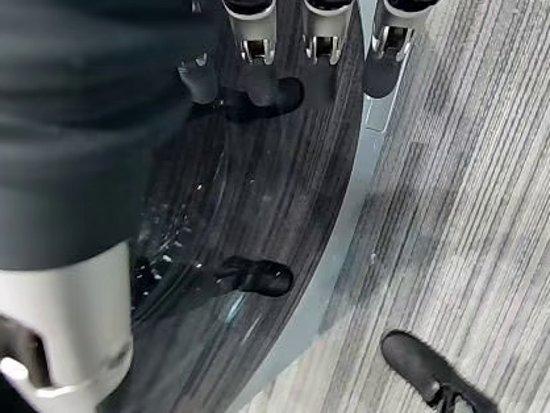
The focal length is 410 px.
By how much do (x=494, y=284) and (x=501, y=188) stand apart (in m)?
0.14

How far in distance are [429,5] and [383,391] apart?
2.257ft

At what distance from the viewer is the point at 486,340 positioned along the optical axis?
605mm

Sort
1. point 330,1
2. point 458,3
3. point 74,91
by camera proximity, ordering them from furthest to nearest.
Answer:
point 458,3
point 330,1
point 74,91

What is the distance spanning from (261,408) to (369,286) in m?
0.35

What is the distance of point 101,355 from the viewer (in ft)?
0.25

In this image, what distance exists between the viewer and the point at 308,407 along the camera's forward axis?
75.8 cm

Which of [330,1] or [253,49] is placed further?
[253,49]

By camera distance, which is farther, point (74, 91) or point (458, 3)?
point (458, 3)

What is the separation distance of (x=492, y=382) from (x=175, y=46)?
0.70 m

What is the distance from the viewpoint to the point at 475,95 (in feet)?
1.87

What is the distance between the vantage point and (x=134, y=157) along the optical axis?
0.200 ft

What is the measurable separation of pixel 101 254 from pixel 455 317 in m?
0.65

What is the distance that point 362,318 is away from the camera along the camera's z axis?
2.255 feet

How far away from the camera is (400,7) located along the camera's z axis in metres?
0.11

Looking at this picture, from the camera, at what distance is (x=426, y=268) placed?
2.064ft

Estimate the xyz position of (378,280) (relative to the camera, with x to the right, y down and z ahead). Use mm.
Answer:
(167, 119, 667)

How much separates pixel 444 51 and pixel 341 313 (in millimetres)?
439

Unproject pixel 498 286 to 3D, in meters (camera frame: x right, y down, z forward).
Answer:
(0.320, 0.114, 0.590)

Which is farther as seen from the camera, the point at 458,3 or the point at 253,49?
the point at 458,3

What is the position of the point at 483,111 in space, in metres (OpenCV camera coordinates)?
(0.290, -0.133, 0.569)

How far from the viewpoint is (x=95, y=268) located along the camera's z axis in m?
0.07

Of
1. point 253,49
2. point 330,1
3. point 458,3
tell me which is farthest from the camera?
point 458,3
